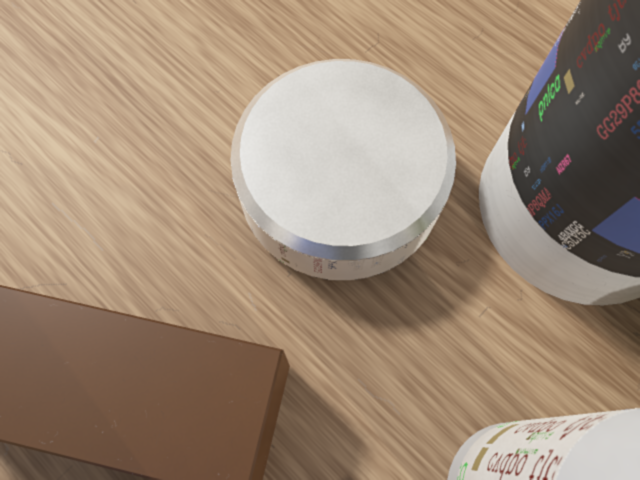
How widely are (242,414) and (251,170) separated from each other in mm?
86

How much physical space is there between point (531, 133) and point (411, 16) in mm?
121

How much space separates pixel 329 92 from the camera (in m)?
0.22

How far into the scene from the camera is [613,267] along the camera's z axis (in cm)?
18.8

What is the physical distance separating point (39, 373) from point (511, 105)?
0.713 feet

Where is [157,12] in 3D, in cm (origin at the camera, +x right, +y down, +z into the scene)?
(-7.8, -11.0, 27.7)

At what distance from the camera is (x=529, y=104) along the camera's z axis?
0.614ft

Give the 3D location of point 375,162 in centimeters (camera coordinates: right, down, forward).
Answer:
(2.0, -2.9, 21.1)

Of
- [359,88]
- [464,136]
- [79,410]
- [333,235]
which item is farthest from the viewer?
[464,136]

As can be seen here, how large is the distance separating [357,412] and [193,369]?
6.9 cm

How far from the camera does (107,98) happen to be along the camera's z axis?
0.856ft

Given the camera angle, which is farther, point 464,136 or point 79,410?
point 464,136

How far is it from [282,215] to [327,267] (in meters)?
0.03

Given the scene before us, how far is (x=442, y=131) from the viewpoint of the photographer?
21.5 centimetres

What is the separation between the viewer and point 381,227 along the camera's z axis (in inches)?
7.97

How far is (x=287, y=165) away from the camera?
211 mm

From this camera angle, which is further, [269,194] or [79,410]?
[269,194]

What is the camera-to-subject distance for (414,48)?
27.0 centimetres

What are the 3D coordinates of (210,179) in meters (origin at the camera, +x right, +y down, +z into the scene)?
(-0.047, -0.026, 0.247)

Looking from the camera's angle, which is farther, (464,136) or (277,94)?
(464,136)

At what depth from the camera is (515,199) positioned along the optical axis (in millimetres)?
205

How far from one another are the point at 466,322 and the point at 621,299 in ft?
0.20

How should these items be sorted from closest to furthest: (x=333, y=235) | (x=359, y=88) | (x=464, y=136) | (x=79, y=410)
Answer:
1. (x=79, y=410)
2. (x=333, y=235)
3. (x=359, y=88)
4. (x=464, y=136)
